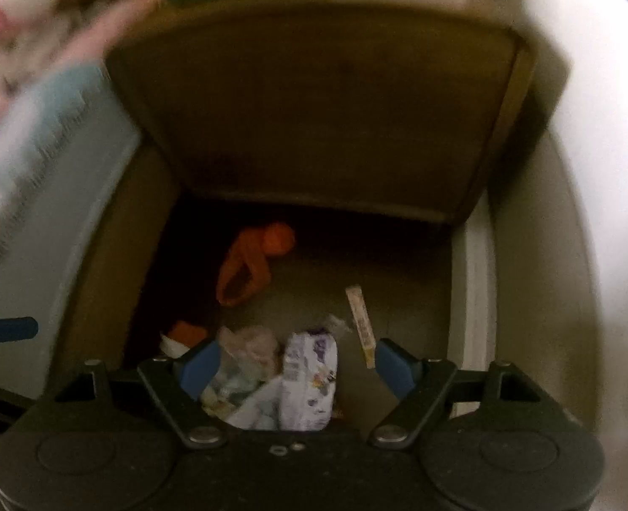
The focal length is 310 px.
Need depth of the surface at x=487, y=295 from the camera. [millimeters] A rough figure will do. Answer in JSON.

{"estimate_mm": 447}

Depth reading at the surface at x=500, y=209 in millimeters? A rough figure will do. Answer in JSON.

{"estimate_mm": 447}

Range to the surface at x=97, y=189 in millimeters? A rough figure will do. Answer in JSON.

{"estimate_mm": 354}

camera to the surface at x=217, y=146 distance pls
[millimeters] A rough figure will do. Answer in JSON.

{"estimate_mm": 459}

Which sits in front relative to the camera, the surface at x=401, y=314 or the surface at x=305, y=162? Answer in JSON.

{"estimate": "surface at x=305, y=162"}

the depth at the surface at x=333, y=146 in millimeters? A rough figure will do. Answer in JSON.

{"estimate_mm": 430}

